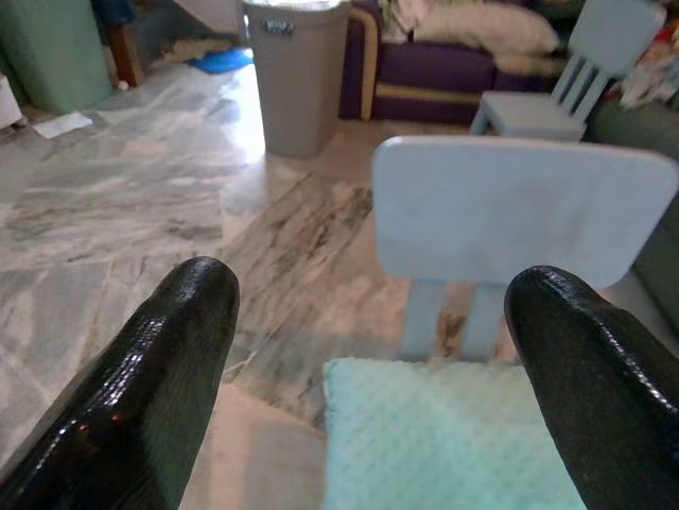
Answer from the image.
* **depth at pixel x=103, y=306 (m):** 0.983
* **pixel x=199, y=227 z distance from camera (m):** 1.203
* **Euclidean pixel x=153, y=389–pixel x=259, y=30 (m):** 1.393
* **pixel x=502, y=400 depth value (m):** 0.502
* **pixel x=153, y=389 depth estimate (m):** 0.062
